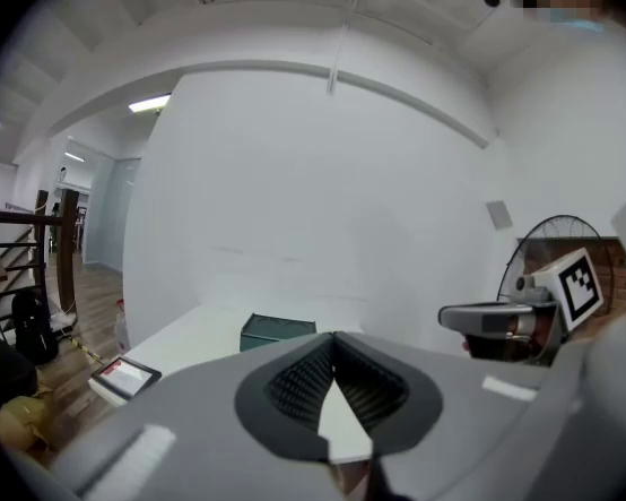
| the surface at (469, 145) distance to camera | 0.812 m |
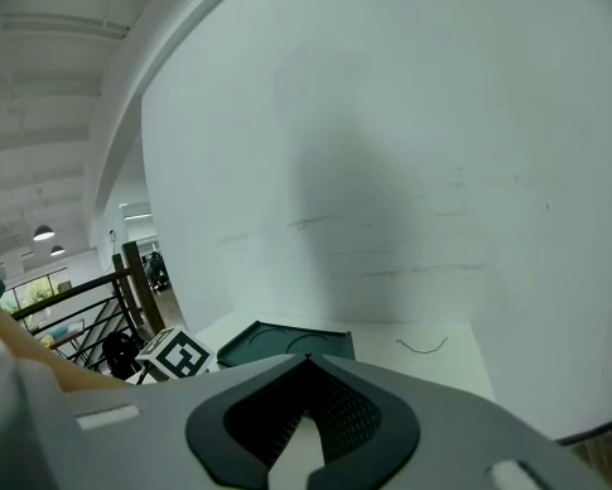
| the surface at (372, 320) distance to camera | 0.465 m |
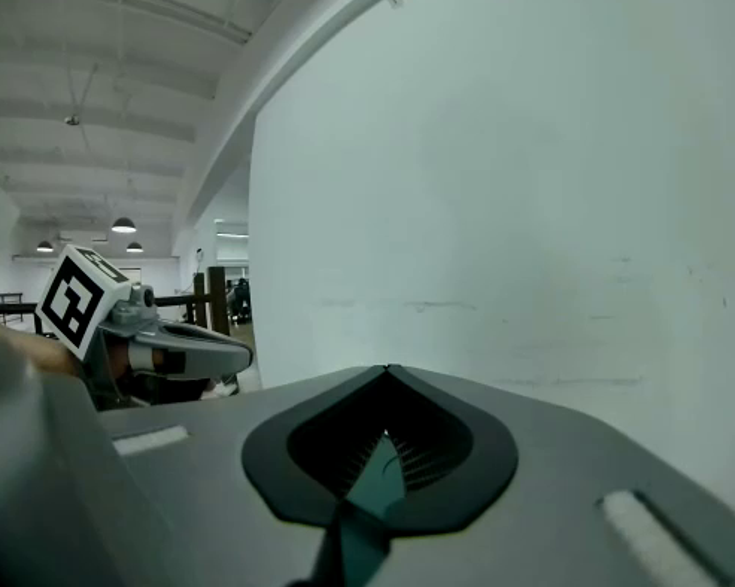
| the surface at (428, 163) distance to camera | 0.416 m |
